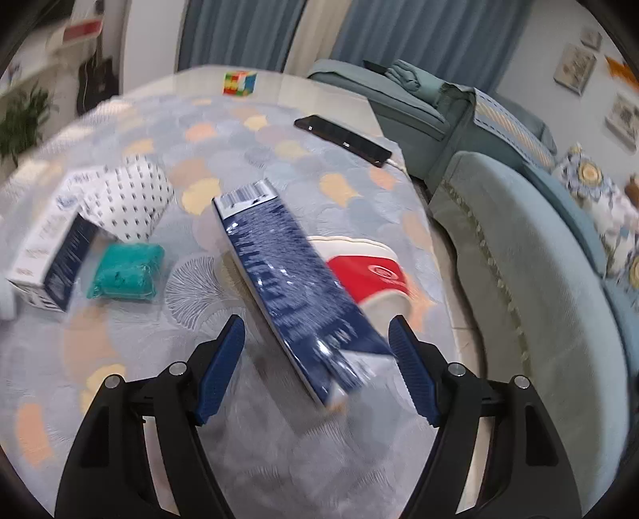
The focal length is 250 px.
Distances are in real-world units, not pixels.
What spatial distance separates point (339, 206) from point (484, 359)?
0.769 m

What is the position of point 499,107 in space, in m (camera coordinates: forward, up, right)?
(0.712, 0.678, 0.804)

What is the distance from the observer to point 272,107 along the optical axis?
1.302ft

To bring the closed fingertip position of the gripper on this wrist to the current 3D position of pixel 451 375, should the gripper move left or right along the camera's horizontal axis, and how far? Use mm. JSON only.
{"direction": "right", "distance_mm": 43}

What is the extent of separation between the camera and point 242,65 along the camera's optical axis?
58.58 inches

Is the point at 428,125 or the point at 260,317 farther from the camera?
the point at 428,125

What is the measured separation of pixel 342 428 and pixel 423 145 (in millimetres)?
1237

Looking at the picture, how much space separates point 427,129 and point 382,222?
1025 millimetres

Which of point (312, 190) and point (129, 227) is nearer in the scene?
point (129, 227)

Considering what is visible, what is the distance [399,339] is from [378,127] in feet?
1.899

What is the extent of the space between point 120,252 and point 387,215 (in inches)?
10.12

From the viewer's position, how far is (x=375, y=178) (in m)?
0.316

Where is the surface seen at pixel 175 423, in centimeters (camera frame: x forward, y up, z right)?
(4.8, -4.5, -3.9)

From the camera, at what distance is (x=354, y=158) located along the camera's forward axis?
336 mm

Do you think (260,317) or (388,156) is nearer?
(260,317)

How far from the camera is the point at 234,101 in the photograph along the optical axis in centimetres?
38.2

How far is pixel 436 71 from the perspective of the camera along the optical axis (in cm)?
145.9

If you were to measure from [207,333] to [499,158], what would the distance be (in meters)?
1.238

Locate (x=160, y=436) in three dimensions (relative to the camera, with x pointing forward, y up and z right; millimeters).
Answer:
(42, -47, -42)

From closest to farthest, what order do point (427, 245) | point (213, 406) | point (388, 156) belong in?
point (213, 406)
point (427, 245)
point (388, 156)

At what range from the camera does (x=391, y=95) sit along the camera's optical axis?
891 mm

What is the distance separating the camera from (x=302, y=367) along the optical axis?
0.290 feet

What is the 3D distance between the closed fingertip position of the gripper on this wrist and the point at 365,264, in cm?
5.4

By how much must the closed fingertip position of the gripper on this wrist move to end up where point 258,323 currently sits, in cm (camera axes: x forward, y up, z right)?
(2.3, -0.4, -4.0)

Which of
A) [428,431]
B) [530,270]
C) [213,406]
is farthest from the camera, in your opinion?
[530,270]

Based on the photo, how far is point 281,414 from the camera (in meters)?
0.120

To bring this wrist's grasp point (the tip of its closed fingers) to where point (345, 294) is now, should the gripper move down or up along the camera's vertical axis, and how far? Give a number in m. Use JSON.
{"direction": "up", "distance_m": 0.021}
